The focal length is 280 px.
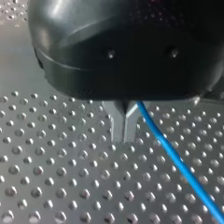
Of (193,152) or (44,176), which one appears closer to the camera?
(44,176)

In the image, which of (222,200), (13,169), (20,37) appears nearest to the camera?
(13,169)

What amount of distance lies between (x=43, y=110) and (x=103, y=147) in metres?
0.074

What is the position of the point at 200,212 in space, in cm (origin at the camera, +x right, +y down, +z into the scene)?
(7.9, 9.0, 25.7)

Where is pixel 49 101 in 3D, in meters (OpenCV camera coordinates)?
(-0.067, -0.011, 0.301)

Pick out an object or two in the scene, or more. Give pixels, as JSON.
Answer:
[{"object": "blue cable", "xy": [176, 163]}]

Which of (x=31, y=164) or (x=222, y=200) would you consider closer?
(x=31, y=164)

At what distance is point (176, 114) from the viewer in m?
0.336

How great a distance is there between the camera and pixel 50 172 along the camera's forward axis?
24.7cm

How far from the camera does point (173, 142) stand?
306 mm

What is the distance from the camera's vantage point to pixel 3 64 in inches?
12.64

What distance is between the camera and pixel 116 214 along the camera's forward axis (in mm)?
235

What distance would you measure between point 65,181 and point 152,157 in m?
0.092

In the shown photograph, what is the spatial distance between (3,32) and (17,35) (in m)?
0.017

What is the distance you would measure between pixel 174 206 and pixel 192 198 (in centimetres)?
2.3

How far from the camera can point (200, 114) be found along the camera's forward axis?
346 millimetres

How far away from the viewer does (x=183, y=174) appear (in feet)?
0.910

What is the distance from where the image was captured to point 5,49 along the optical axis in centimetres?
33.8
